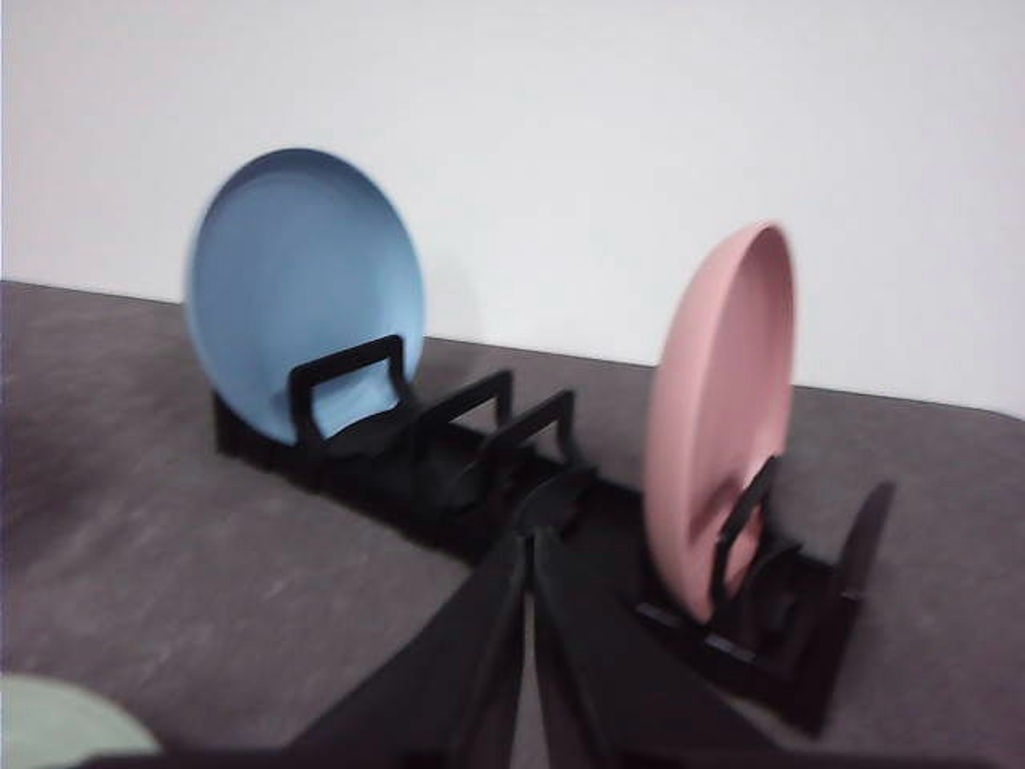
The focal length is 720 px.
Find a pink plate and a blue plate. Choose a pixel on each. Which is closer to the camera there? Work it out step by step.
Pink plate: pixel (721, 391), depth ~ 40.2 cm
Blue plate: pixel (305, 271), depth ~ 50.9 cm
Depths: 40.2 < 50.9
Closer to the camera: pink plate
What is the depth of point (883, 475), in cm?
57.9
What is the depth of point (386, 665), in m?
0.082
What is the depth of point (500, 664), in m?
0.088
